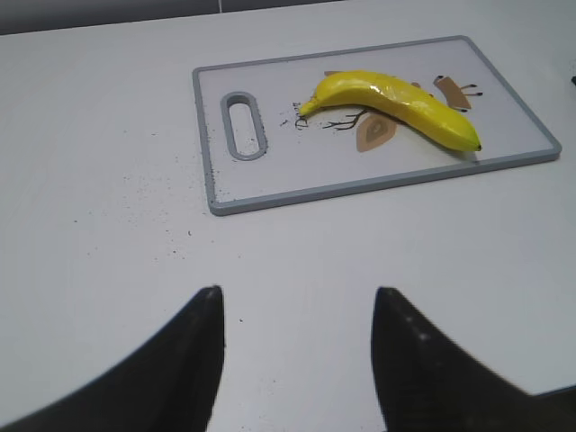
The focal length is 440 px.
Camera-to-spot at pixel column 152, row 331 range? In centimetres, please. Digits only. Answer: 35.3
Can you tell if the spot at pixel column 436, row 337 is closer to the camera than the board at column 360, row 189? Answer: Yes.
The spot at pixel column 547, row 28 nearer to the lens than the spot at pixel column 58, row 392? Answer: No.
